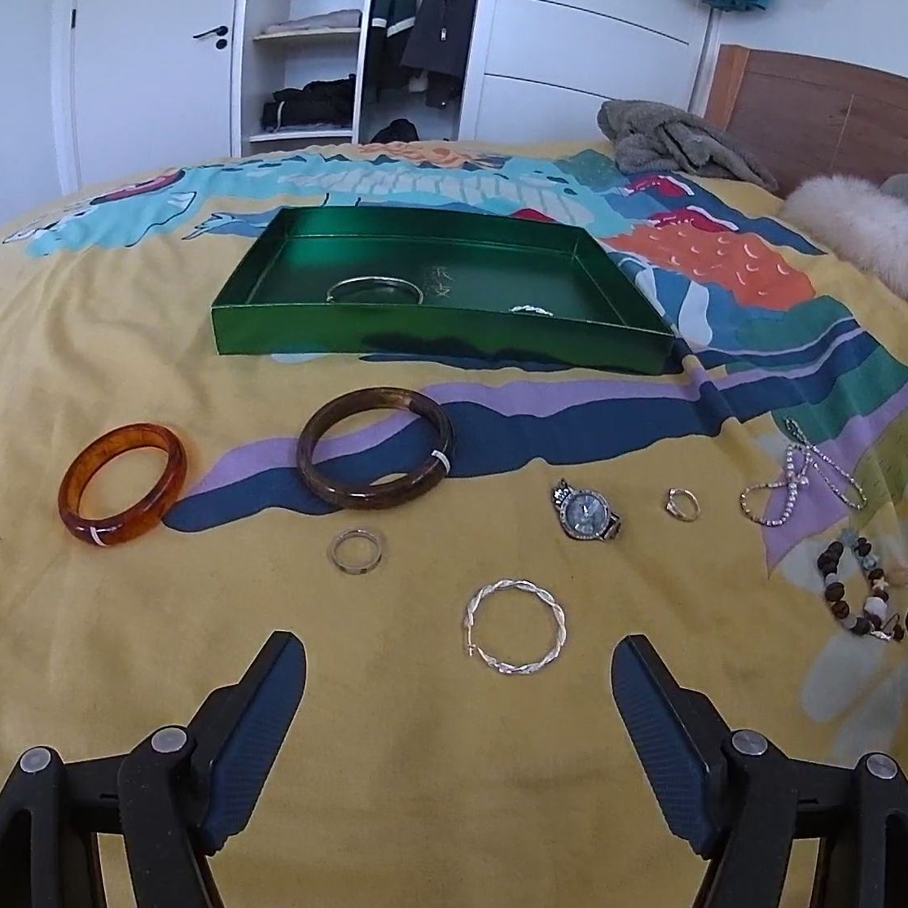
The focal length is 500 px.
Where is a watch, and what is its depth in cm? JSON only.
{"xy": [585, 511], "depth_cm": 23.4}
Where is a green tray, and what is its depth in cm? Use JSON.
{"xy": [432, 336], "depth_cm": 29.4}
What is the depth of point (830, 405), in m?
0.311
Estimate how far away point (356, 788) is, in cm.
14.3
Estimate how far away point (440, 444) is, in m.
0.231
